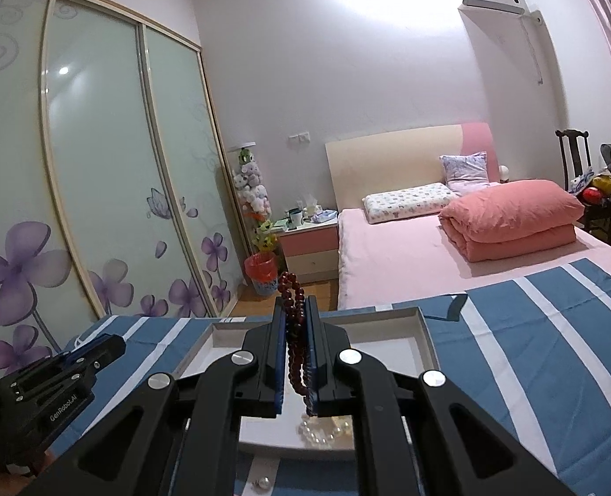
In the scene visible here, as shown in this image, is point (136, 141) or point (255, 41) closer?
point (136, 141)

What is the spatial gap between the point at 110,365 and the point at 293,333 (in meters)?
0.482

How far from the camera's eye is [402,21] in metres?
1.579

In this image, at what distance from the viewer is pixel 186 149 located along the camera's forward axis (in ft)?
5.466

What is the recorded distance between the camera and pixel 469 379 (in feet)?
0.781

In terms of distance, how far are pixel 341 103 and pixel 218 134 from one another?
42.20 inches

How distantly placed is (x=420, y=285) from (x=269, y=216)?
1490mm

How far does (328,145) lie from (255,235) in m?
0.941

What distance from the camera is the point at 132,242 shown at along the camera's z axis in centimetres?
114.8

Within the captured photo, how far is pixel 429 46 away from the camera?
1628 mm

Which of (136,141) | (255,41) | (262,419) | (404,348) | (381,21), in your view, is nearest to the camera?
(262,419)

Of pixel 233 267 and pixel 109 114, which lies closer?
pixel 109 114

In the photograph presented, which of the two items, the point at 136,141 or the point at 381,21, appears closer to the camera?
the point at 136,141

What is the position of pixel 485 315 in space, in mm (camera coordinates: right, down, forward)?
(261, 101, 323)

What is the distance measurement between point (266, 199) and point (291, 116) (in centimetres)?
71.3

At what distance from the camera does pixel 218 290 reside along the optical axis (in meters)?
1.852

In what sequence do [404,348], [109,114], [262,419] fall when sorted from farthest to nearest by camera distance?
[109,114], [404,348], [262,419]

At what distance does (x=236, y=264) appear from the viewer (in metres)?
2.206

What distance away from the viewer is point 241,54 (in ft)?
6.125

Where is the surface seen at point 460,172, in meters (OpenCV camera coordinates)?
(1.202, -0.569, 1.788)

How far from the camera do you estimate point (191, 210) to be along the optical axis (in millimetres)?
1665

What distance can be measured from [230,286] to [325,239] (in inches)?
32.31

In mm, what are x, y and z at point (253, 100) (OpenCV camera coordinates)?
(-429, -1239, 2009)
